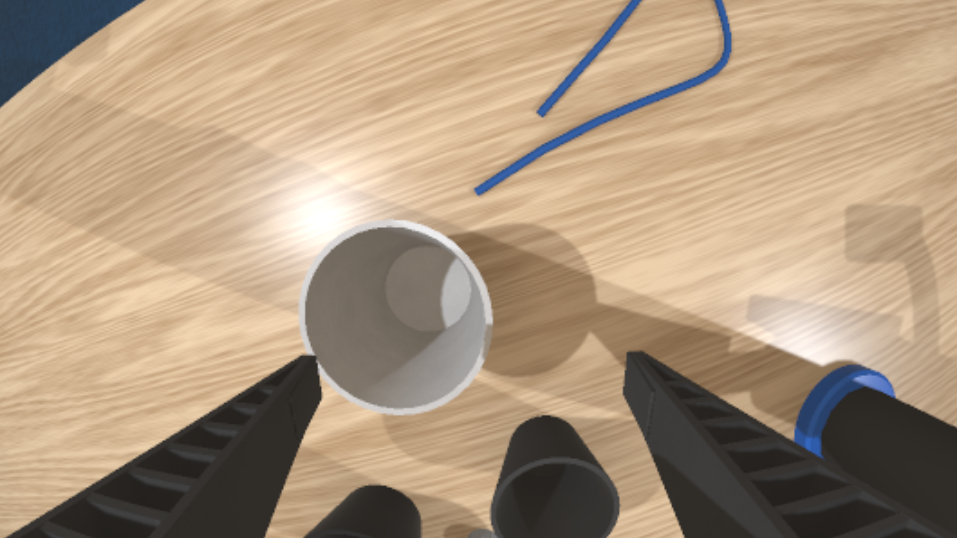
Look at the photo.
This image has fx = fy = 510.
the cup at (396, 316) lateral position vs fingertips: 48 mm left
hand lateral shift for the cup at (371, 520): 61 mm left
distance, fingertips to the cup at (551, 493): 208 mm
